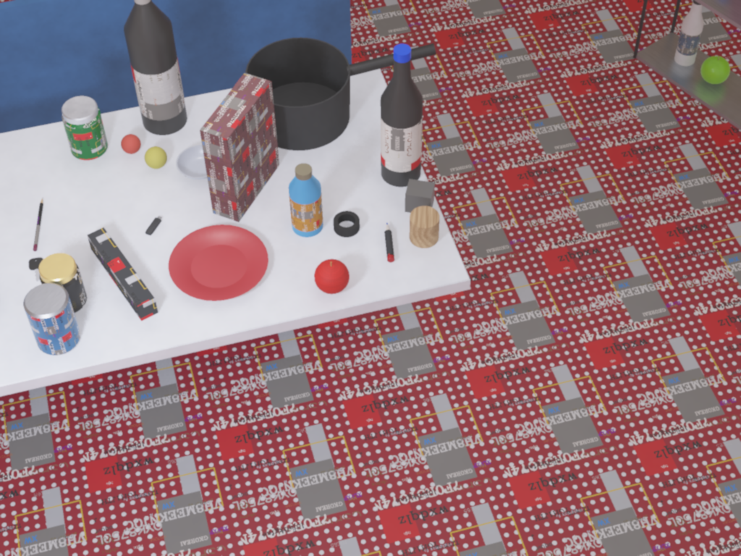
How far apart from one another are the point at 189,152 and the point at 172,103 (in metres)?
0.098

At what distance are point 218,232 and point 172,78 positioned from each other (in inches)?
12.63

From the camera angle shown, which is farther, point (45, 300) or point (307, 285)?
point (307, 285)

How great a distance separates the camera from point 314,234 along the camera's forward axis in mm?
2297

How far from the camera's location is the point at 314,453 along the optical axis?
2.938 m

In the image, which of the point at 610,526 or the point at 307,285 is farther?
the point at 610,526

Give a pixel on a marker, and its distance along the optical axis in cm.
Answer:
(389, 244), 226.7 cm

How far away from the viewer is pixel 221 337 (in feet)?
7.088

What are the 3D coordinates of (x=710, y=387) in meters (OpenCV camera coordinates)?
(0.817, 0.264, 3.044)

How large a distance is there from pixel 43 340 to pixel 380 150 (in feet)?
2.298

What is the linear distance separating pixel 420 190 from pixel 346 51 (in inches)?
27.91

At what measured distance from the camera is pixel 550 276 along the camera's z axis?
3.269m

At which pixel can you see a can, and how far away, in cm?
[51, 318], 205.7 cm

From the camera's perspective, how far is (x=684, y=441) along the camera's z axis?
294.9cm

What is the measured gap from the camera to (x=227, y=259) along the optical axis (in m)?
2.261

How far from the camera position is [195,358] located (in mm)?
3114

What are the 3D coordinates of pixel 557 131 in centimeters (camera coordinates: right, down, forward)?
(53.3, -41.8, 360.7)

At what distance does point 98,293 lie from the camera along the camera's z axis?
7.282ft
